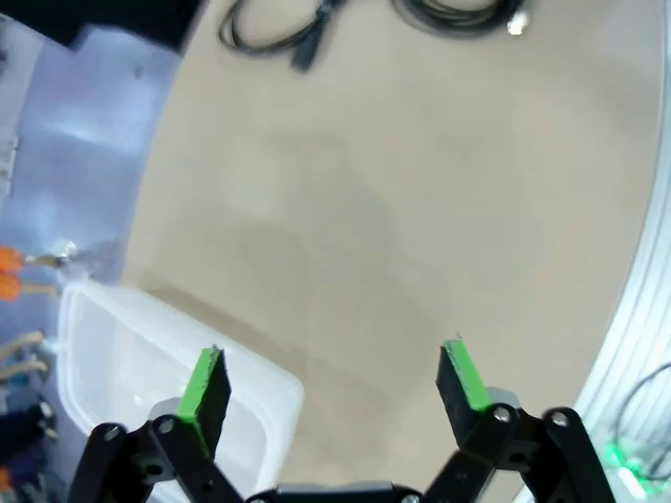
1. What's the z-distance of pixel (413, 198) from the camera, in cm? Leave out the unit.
37.1
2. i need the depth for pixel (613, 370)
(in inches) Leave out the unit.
16.9
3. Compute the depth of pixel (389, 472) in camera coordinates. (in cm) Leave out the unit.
39.4
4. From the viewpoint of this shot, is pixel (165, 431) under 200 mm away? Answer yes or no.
yes
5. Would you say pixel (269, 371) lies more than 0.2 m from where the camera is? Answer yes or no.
yes
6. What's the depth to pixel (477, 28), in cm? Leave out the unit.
33.2
